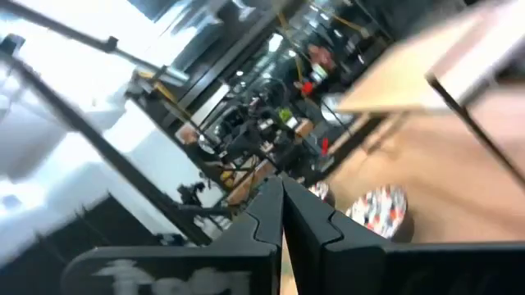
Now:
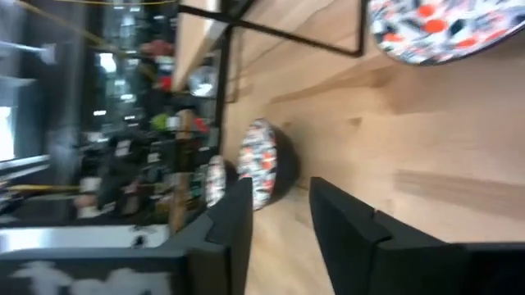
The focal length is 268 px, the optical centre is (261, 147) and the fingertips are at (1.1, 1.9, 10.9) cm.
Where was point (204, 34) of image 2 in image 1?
[419, 100]
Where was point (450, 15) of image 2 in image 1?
out of view
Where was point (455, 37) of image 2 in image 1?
out of view
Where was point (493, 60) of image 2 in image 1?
out of view
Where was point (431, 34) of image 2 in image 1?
out of view
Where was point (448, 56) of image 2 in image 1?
out of view
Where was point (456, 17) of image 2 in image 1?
out of view
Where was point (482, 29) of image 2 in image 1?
out of view
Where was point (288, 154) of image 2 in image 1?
[406, 236]
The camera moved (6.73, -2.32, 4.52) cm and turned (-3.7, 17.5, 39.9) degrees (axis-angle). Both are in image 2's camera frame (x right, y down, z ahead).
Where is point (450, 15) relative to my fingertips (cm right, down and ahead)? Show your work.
Same point in image 1: out of view, so can't triangulate
Estimated depth ≈ 17.1 cm
Right of the camera ≈ 12.3 cm
Down from the camera ≈ -8.5 cm
Offset = (right, down, depth) − fingertips = (12.3, -8.5, 17.1) − (1.1, 1.9, 10.9) = (11.2, -10.4, 6.2) cm
If I closed now, would that point be between the fingertips? no
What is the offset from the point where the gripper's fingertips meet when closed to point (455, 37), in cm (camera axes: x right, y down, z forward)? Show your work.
Same point in image 1: out of view, so can't triangulate
Estimated depth ≈ 16.2 cm
Right of the camera ≈ 12.0 cm
Down from the camera ≈ -6.8 cm
Offset = (right, down, depth) − fingertips = (12.0, -6.8, 16.2) − (1.1, 1.9, 10.9) = (10.9, -8.7, 5.3) cm
If I closed now, would that point be between the fingertips? no
